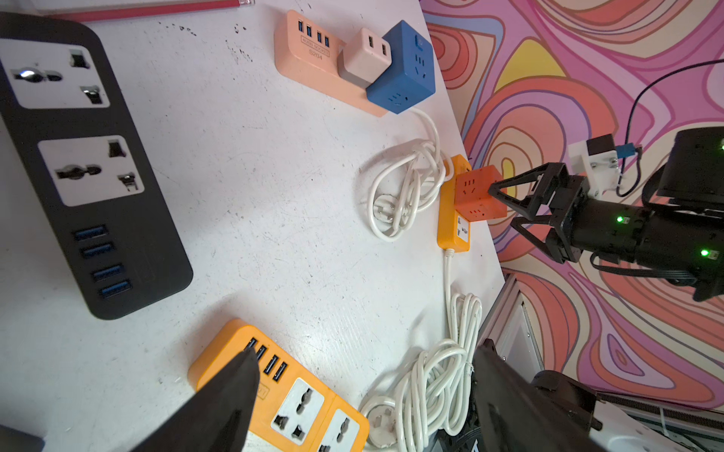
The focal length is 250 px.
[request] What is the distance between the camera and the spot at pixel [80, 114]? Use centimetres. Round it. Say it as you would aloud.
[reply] Fourteen centimetres
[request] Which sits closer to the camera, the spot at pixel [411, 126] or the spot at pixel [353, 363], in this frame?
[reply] The spot at pixel [353, 363]
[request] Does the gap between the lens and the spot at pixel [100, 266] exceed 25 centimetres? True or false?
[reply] False
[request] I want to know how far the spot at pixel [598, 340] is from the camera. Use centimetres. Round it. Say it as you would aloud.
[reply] Fifty-four centimetres
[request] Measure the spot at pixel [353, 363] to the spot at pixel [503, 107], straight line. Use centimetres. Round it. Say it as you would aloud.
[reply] Fifty-three centimetres
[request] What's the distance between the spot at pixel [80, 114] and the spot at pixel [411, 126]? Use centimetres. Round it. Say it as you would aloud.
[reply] Thirty-seven centimetres
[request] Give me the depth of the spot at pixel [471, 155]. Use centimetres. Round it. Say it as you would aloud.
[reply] Fifty-nine centimetres
